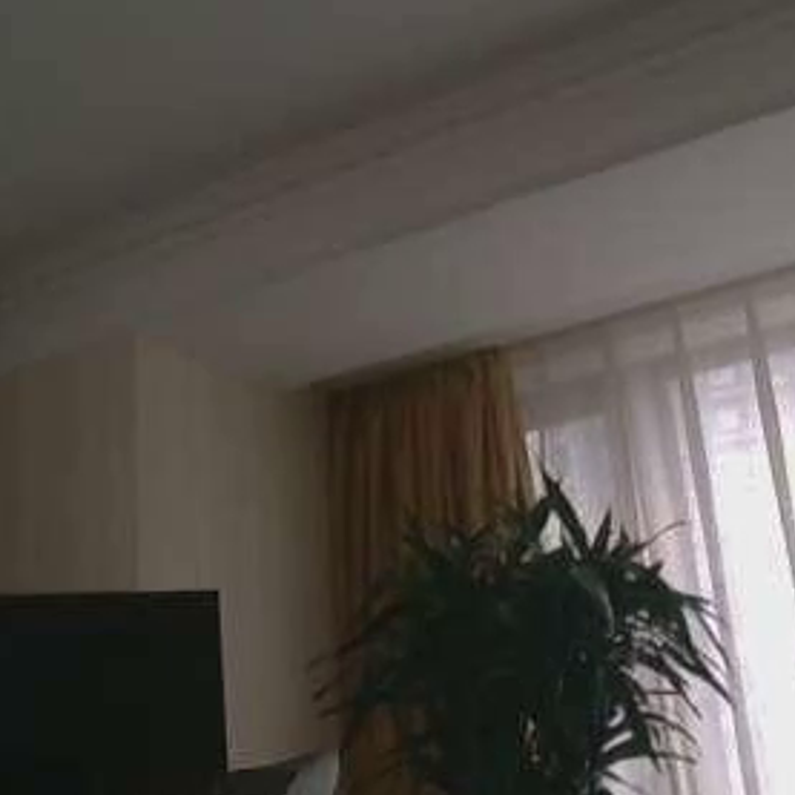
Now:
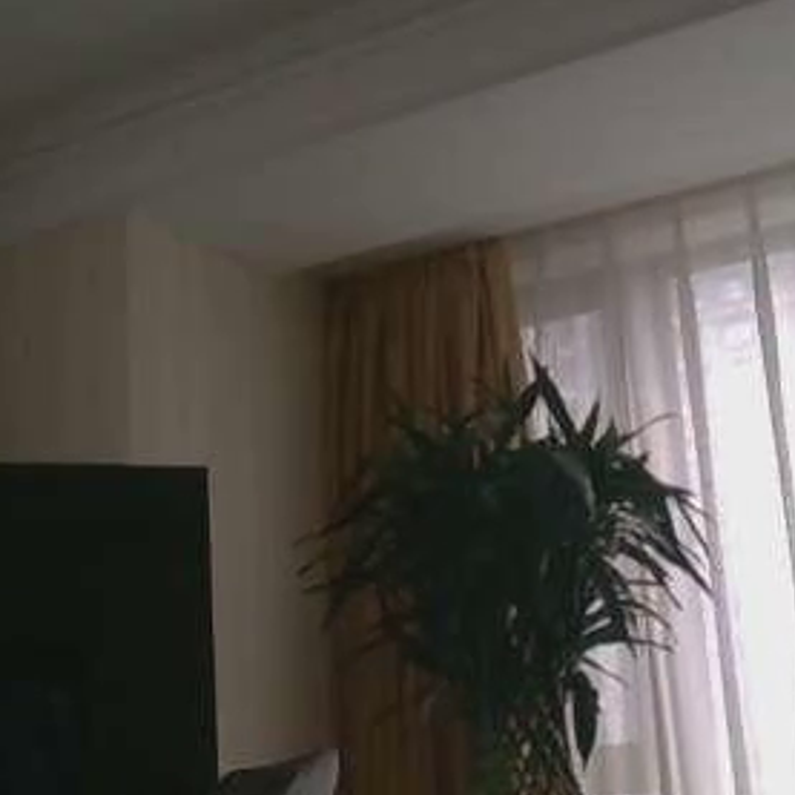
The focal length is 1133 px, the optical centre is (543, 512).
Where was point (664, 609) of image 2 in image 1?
[684, 719]
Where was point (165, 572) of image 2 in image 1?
[176, 700]
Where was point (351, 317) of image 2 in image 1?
[356, 429]
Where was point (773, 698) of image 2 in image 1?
out of view
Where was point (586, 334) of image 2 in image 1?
[591, 440]
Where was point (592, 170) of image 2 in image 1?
[593, 281]
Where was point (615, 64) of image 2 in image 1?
[614, 182]
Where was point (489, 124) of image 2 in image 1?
[491, 242]
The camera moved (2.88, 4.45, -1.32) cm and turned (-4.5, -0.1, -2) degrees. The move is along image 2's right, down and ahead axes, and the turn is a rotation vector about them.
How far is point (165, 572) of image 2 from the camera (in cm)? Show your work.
Match in image 1: (176, 700)
Lens distortion: small
With the camera's turn undone = (176, 700) rotated by (4.5, 0.1, 2) degrees = (177, 597)
Shift in y = 597 - 572 = 25 px
Pixels from centre = 597 - 512 = 85 px
Depth = (focal length * move down - pixels from centre * move ahead) / shift = (1133 * 4.45 - 85 * (-1.32)) / 25 = (5041.85 - (-112.2)) / 25 = 5154.05 / 25 = 206.2 cm
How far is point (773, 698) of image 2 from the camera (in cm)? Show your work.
Match in image 1: out of view, so can't triangulate
Depth ≈ 252.2 cm
